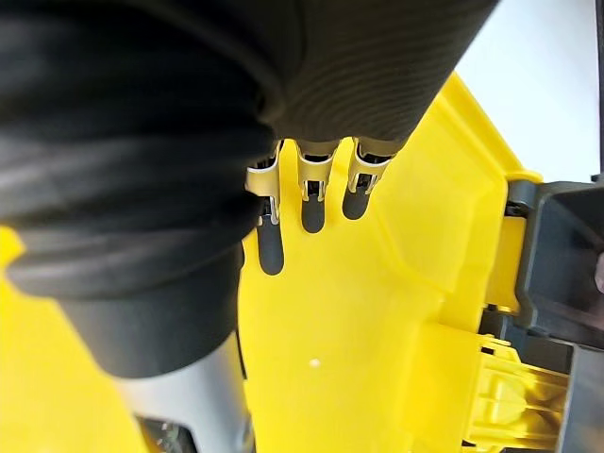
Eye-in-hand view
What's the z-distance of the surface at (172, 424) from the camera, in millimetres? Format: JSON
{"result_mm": 61}
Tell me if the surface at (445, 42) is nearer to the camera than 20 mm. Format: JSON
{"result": false}
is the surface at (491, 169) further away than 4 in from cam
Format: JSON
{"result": true}
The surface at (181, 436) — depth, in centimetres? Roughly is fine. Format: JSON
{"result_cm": 6}
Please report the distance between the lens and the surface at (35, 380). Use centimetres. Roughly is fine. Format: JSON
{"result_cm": 12}
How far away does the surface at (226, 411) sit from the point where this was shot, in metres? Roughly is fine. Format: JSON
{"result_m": 0.07}
